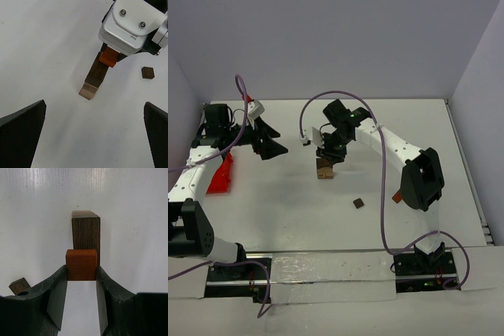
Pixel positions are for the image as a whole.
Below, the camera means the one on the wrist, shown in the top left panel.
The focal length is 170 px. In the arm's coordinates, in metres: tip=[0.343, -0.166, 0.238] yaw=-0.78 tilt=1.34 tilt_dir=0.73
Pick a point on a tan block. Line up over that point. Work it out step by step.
Tan block: at (88, 92)
Going straight down, the gripper lands at: (68, 139)
Gap right in the picture ≈ 0.029 m
Gap up in the picture ≈ 0.094 m
Picture right, in the arm's axes = (cos(yaw), sin(yaw)) = (cos(-0.78), sin(-0.78)) = (0.711, -0.703)
Picture up, in the arm's axes = (-sin(yaw), cos(yaw)) = (0.703, 0.711)
Move = gap right × picture right + gap up × picture up = 0.029 × (0.711, -0.703) + 0.094 × (0.703, 0.711) = (0.087, 0.046) m
Target = tip + move = (0.343, -0.166) + (0.087, 0.046) = (0.430, -0.120) m
Distance to move = √(0.087² + 0.046²) = 0.098 m
Lined up before the move (within 0.02 m)? 0.098 ≥ 0.02, so no
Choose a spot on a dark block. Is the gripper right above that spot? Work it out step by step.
Dark block: at (96, 72)
Going straight down, the gripper lands at: (68, 139)
Gap right in the picture ≈ 0.030 m
Gap up in the picture ≈ 0.106 m
Picture right, in the arm's axes = (cos(yaw), sin(yaw)) = (cos(-0.78), sin(-0.78)) = (0.711, -0.703)
Picture up, in the arm's axes = (-sin(yaw), cos(yaw)) = (0.703, 0.711)
Move = gap right × picture right + gap up × picture up = 0.030 × (0.711, -0.703) + 0.106 × (0.703, 0.711) = (0.096, 0.054) m
Target = tip + move = (0.343, -0.166) + (0.096, 0.054) = (0.439, -0.112) m
Distance to move = √(0.096² + 0.054²) = 0.110 m
Lined up (within 0.02 m)? 0.110 ≥ 0.02, so no
